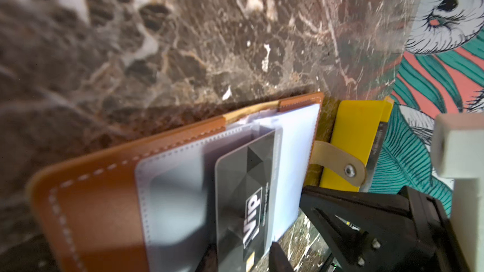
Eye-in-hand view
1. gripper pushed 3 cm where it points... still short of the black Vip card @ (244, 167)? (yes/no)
no
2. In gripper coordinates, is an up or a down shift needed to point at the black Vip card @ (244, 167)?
up
